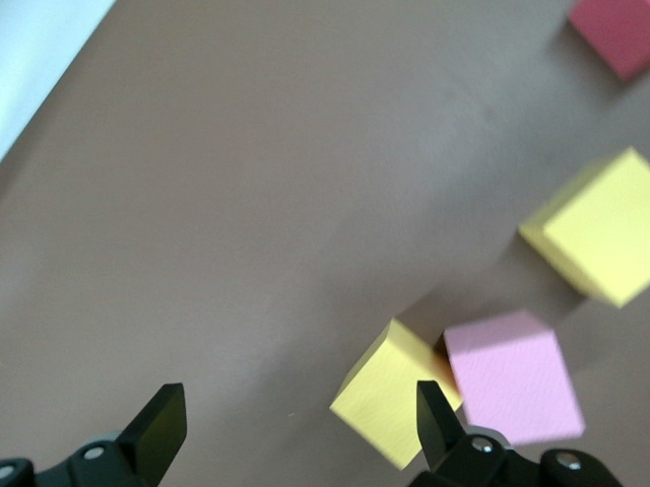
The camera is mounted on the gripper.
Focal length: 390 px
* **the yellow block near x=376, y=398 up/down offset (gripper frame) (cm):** down by 4.8
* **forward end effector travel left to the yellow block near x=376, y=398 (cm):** 8.1
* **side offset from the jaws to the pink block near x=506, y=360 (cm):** right by 11.7
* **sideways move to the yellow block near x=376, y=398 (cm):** right by 4.3
